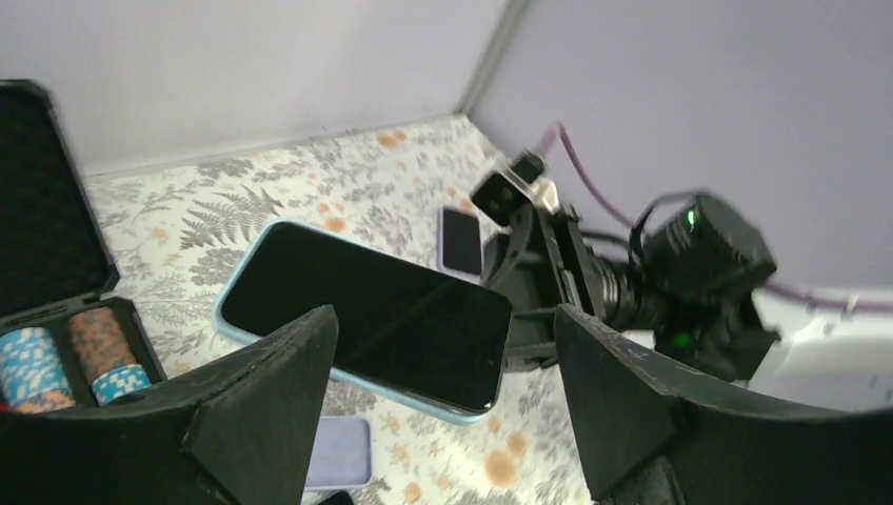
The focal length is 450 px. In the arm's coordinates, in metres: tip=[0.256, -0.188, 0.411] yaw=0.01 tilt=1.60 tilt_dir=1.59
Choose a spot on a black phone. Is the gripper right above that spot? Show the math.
Black phone: pixel (422, 321)
Going straight down, the gripper lands: below the picture
Gap right in the picture ≈ 0.015 m
Gap up in the picture ≈ 0.047 m
Picture right, in the arm's axes = (cos(yaw), sin(yaw)) = (cos(0.01), sin(0.01)) = (1.000, 0.010)
Picture up, in the arm's axes = (-sin(yaw), cos(yaw)) = (-0.010, 1.000)
Move = gap right × picture right + gap up × picture up = 0.015 × (1.000, 0.010) + 0.047 × (-0.010, 1.000) = (0.015, 0.047) m
New position = tip + move = (0.256, -0.188) + (0.015, 0.047) = (0.271, -0.141) m
Length of the move = √(0.015² + 0.047²) = 0.049 m
Lined up (within 0.02 m)? 0.049 ≥ 0.02, so no
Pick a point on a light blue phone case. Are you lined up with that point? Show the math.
Light blue phone case: pixel (457, 418)
Going straight down, the gripper lands: below the picture
Gap right in the picture ≈ 0.039 m
Gap up in the picture ≈ 0.004 m
Picture right, in the arm's axes = (cos(yaw), sin(yaw)) = (cos(0.01), sin(0.01)) = (1.000, 0.010)
Picture up, in the arm's axes = (-sin(yaw), cos(yaw)) = (-0.010, 1.000)
Move = gap right × picture right + gap up × picture up = 0.039 × (1.000, 0.010) + 0.004 × (-0.010, 1.000) = (0.039, 0.004) m
New position = tip + move = (0.256, -0.188) + (0.039, 0.004) = (0.295, -0.184) m
Length of the move = √(0.039² + 0.004²) = 0.039 m
Lined up (within 0.02 m)? 0.039 ≥ 0.02, so no
